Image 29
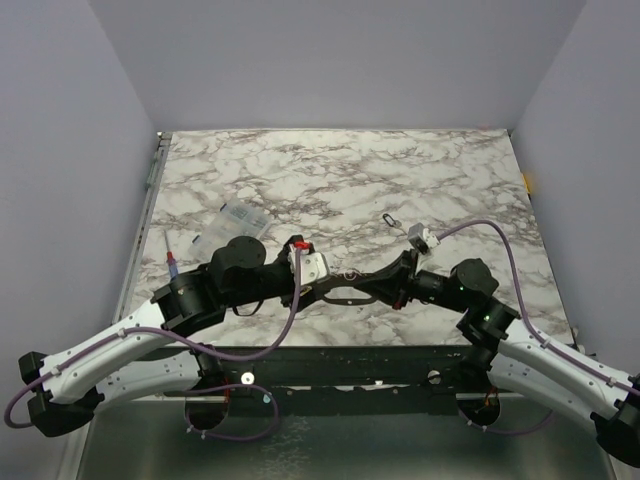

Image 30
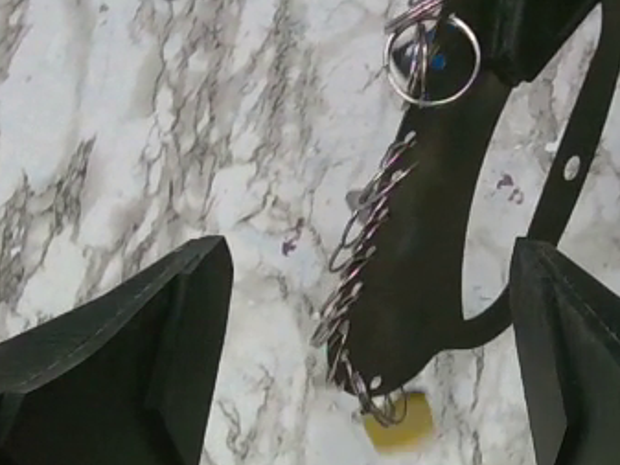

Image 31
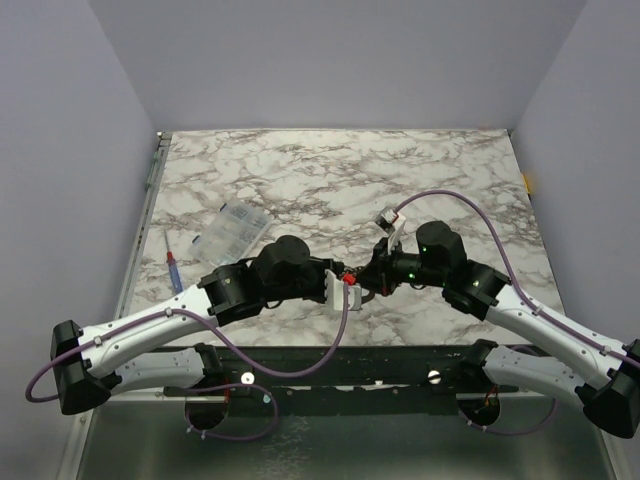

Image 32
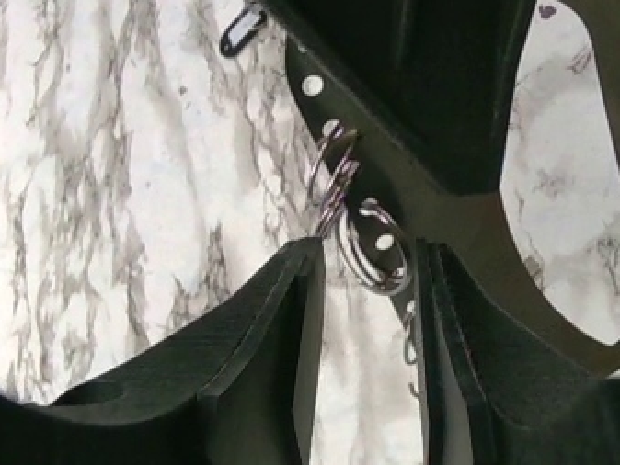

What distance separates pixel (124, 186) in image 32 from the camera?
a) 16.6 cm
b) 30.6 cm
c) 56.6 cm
c
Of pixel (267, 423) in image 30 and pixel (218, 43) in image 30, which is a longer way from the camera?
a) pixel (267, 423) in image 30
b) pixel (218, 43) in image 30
b
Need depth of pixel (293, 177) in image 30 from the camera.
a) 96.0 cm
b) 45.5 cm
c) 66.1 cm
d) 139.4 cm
b
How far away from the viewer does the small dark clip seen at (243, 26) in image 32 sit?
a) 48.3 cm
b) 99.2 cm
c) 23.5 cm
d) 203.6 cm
a
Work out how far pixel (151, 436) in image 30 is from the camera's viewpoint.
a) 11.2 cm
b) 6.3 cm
a
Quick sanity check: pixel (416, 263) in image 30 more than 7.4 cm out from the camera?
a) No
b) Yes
b
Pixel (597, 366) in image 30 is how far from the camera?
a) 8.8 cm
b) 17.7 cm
a
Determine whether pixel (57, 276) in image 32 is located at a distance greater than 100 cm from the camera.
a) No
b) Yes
a
